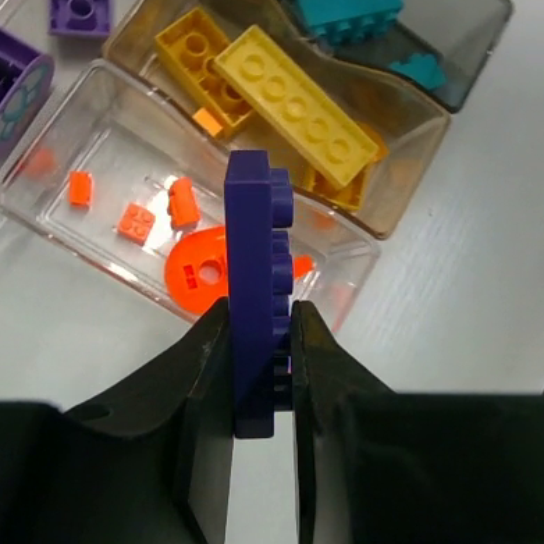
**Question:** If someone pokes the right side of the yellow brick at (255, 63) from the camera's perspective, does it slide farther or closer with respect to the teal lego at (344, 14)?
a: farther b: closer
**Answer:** a

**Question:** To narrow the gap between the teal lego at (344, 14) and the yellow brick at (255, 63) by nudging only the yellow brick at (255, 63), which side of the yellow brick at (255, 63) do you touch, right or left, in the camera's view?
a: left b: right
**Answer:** a

